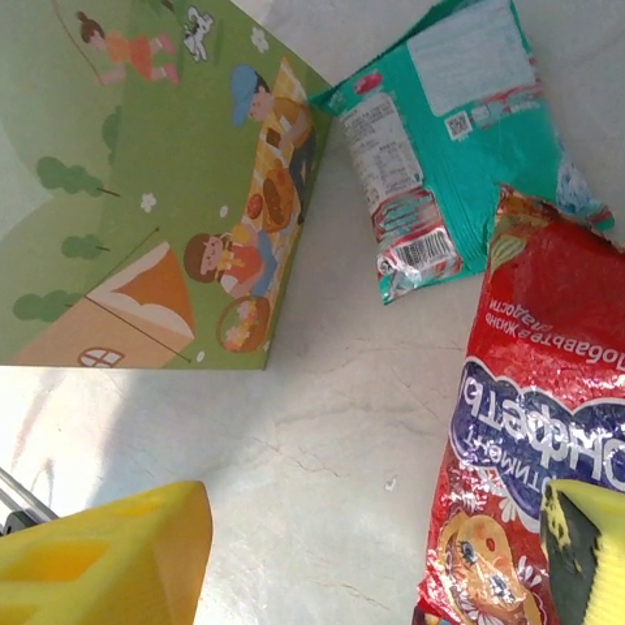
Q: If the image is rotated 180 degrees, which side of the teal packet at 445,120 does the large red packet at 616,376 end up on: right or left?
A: Left.
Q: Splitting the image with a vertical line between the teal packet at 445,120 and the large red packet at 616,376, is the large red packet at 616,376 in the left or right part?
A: Right.
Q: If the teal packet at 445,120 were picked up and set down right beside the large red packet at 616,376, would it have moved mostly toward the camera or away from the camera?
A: Toward the camera.
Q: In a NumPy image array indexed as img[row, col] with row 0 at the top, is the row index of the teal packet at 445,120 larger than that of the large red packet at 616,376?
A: No.
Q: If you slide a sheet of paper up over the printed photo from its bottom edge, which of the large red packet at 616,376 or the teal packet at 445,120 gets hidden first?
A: The large red packet.
